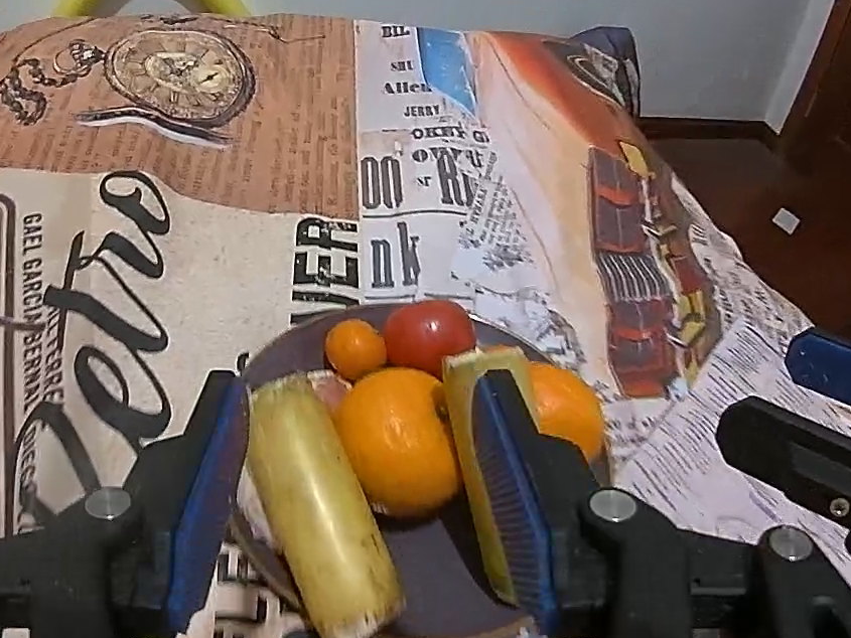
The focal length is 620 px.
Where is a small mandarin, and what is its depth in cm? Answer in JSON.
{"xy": [353, 347], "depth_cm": 30.5}
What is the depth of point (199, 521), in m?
0.082
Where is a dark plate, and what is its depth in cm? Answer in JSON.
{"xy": [444, 601], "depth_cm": 23.0}
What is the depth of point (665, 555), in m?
0.067
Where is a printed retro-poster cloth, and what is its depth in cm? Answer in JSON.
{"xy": [122, 224], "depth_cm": 35.8}
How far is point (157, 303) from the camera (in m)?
0.342
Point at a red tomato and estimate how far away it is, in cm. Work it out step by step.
Pixel: (430, 336)
Opposite edges: (385, 348), (475, 329)
Apparent span = √((475 - 385)² + (348 - 329)²) = 92 px
Real span ≈ 4.6 cm
Depth = focal length · real span / apparent span = 620 · 4.6 / 92 = 31.0 cm
